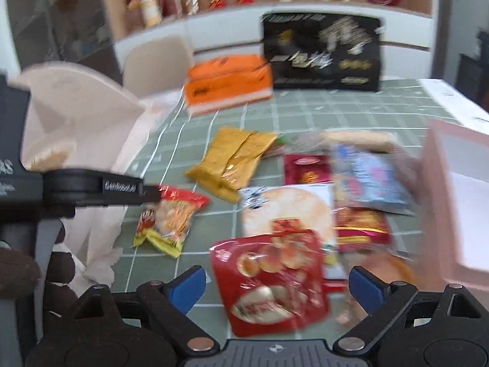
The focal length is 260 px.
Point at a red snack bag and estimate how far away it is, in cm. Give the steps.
Location: (273, 279)
Endpoints: (220, 297), (323, 266)
Size in pixels = √((323 − 220)² + (297 − 266)²) = 108 px
Physical size ≈ 7.6 cm
Depth = focal length × physical size / size in pixels = 260 × 7.6 / 108 = 18.3 cm
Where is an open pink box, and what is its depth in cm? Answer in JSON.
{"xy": [485, 210], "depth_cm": 22.1}
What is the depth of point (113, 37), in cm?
90.0
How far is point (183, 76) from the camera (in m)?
1.00
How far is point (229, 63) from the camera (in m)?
0.39
